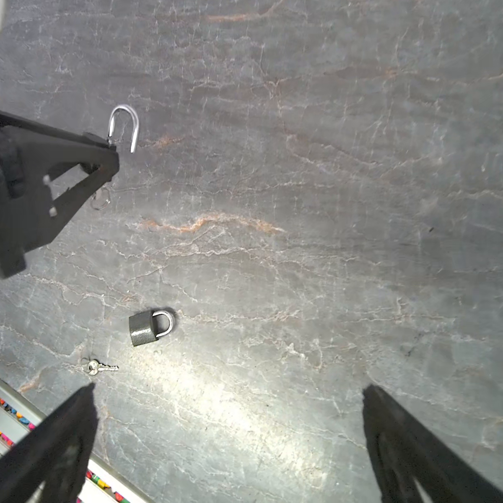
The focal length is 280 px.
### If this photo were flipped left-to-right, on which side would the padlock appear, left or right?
Right.

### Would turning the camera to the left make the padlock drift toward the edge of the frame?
No.

